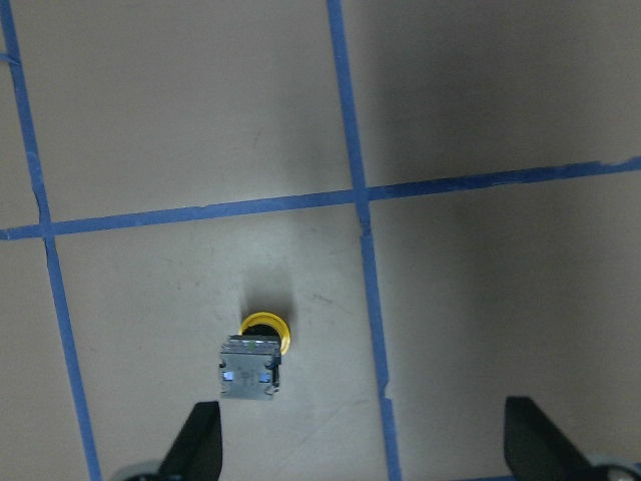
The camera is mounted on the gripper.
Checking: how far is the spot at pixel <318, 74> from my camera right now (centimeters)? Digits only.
33.7
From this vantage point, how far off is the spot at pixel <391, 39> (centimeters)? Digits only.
33.3
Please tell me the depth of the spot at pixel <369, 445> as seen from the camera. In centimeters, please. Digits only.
37.1
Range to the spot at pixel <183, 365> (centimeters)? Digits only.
36.7
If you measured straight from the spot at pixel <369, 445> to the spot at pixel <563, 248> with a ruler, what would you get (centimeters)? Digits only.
21.5
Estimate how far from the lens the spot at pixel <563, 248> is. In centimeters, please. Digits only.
34.9
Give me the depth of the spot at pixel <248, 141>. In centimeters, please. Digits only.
34.4
